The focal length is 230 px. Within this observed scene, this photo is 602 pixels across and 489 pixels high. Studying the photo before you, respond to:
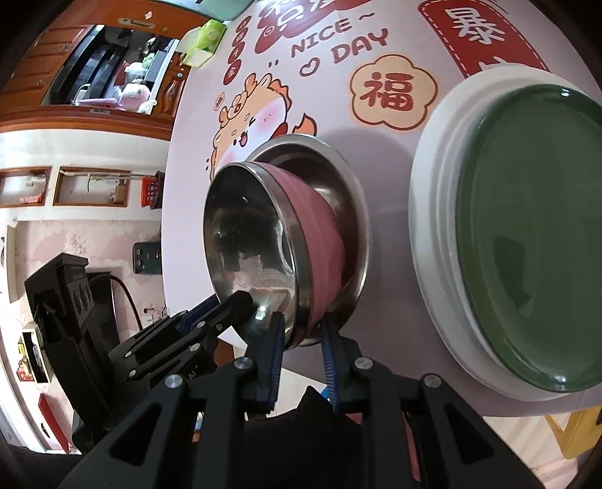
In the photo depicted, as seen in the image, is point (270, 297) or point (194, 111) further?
point (194, 111)

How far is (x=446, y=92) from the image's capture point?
11.5 cm

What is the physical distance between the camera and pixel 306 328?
0.114 meters

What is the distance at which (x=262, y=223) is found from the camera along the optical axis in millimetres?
180

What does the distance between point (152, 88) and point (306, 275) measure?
1736 millimetres

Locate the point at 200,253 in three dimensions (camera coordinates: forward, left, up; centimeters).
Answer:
(35.0, 16.6, 1.0)

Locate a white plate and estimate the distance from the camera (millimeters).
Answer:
(433,211), 121 millimeters

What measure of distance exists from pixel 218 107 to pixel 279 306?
368 millimetres

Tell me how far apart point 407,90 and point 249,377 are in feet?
0.716

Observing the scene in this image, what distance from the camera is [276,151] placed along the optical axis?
15.7cm

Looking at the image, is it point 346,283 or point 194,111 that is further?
point 194,111

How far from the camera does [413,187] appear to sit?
130 mm

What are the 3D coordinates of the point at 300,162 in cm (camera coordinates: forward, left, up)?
(15.4, 0.1, 6.9)

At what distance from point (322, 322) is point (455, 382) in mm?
117

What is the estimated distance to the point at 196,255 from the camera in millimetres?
358

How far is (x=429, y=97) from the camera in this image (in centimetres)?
12.6

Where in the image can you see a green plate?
(527,233)

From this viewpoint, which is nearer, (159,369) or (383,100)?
(159,369)

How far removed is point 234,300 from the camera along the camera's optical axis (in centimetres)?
16.8
